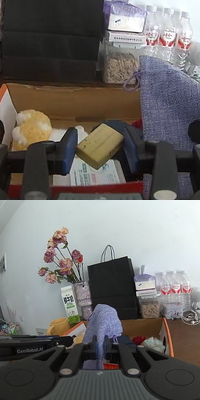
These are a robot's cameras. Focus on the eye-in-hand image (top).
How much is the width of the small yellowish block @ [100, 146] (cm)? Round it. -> 2
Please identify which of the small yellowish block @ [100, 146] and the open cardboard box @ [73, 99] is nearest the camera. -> small yellowish block
